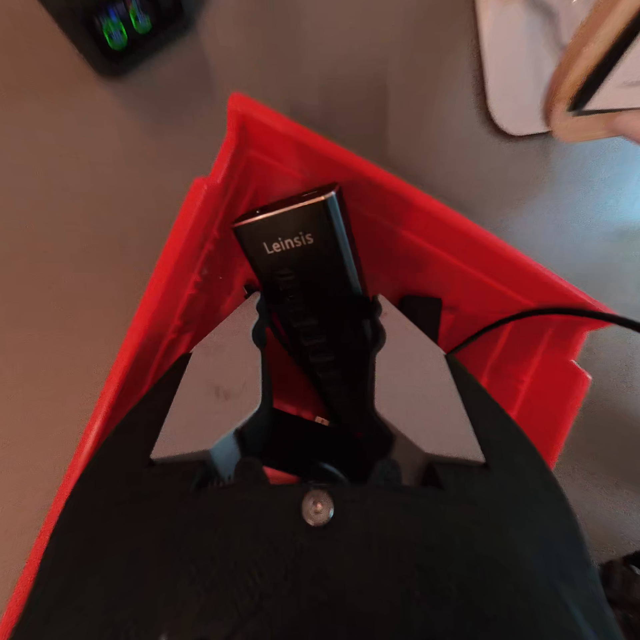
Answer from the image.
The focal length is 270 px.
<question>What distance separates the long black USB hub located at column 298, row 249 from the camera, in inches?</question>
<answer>About 4.8 inches</answer>
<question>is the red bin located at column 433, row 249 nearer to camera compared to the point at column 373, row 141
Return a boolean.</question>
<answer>True</answer>
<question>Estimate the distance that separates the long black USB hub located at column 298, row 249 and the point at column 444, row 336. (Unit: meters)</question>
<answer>About 0.166 meters</answer>
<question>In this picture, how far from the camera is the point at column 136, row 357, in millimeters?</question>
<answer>About 104 millimeters</answer>
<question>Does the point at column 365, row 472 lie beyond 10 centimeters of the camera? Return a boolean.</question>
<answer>True</answer>
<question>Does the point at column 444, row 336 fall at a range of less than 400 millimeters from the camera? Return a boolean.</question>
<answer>True</answer>
